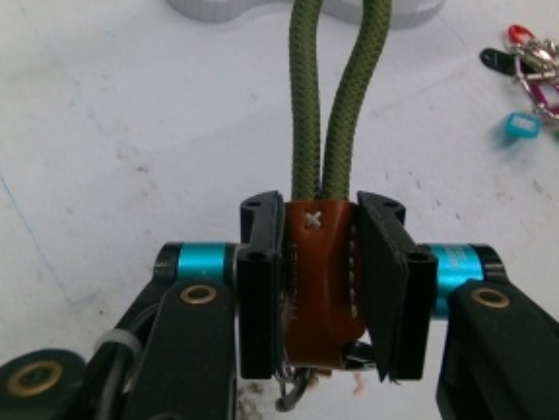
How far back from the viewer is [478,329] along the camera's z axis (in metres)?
0.06

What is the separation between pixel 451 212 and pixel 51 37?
0.26 meters

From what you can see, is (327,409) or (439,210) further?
(439,210)

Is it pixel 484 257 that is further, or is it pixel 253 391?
pixel 253 391

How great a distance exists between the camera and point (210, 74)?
0.26 meters

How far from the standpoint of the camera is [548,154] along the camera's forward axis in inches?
11.96

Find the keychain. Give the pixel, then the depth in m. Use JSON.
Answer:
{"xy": [317, 282], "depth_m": 0.095}

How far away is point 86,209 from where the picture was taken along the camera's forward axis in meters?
0.21

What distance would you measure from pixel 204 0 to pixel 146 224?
15.7 cm

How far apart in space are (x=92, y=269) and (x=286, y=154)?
12.2 cm

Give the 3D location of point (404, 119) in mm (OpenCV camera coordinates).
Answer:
(85, -61, 285)

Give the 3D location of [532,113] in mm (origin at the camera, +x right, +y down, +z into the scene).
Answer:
(191, -73, 317)

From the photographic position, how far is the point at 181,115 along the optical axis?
0.804 feet

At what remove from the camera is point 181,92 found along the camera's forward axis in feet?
0.83

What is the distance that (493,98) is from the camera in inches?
12.51

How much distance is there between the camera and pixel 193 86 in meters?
0.26

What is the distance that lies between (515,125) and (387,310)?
0.863 ft
